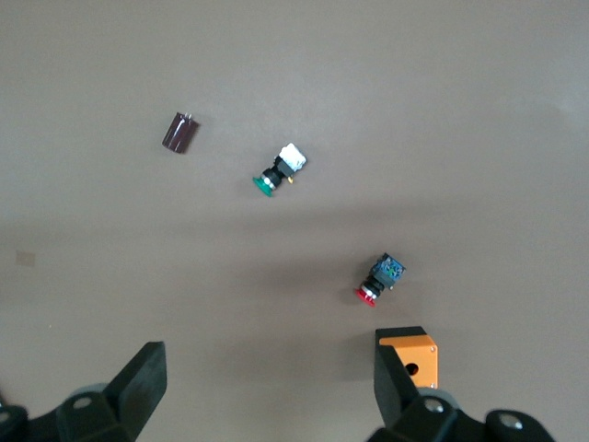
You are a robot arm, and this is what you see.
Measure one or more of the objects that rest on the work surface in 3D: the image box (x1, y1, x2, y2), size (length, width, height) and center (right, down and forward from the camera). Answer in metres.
dark brown cylindrical capacitor: [162, 113, 200, 154], [0.052, 0.031, 0.024], [-0.161, -0.125, 0.508] m

